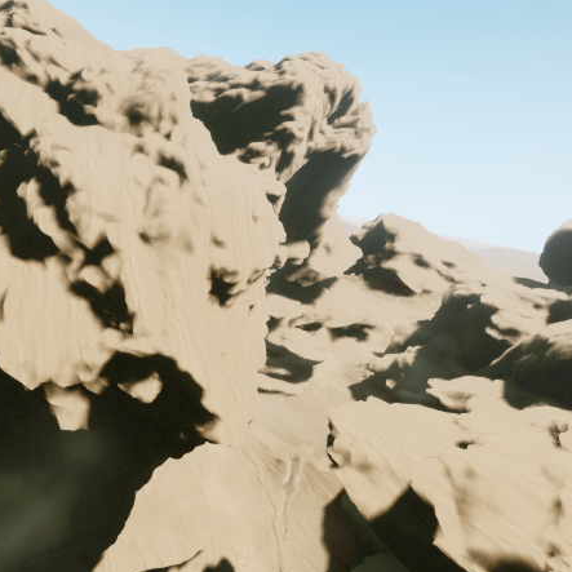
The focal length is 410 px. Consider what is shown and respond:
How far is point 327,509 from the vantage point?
157ft

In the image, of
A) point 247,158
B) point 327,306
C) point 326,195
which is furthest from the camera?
point 327,306

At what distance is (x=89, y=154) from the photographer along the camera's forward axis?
33664mm

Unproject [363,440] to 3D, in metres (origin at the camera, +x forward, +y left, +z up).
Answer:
(33.09, -5.74, -11.54)

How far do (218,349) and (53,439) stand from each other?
43.1 feet

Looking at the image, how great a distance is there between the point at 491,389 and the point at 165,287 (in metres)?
36.5

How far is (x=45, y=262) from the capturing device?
29538mm

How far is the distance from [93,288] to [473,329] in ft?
167

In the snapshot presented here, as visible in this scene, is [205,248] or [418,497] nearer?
[418,497]

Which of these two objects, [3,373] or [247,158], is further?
[247,158]

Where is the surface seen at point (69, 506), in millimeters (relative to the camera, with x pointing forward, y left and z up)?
(28484, 14653, -14651)

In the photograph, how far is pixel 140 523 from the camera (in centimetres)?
3751

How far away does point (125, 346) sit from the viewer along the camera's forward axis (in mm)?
27459

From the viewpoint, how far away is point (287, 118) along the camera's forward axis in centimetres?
5135

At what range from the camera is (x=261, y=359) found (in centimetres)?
4352

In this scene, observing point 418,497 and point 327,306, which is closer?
point 418,497

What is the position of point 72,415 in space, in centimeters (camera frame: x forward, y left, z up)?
(2613, 1347, -799)

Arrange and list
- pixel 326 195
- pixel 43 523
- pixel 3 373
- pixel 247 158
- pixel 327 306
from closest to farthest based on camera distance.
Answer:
pixel 3 373
pixel 43 523
pixel 247 158
pixel 326 195
pixel 327 306

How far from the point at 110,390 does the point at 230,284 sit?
13.5m

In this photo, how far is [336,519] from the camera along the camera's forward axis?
46.7m

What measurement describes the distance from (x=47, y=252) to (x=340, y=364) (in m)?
54.1

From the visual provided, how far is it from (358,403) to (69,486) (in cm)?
2382

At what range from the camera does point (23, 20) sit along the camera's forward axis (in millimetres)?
44797
